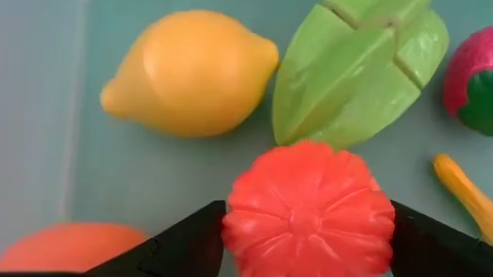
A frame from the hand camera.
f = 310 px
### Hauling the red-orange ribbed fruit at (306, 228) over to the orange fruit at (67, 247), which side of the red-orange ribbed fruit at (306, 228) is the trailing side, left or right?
Right

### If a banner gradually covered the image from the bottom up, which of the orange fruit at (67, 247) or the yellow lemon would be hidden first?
The orange fruit

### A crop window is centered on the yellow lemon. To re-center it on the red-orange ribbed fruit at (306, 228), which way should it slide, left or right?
Right

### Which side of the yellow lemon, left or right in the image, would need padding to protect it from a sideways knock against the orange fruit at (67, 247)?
Left

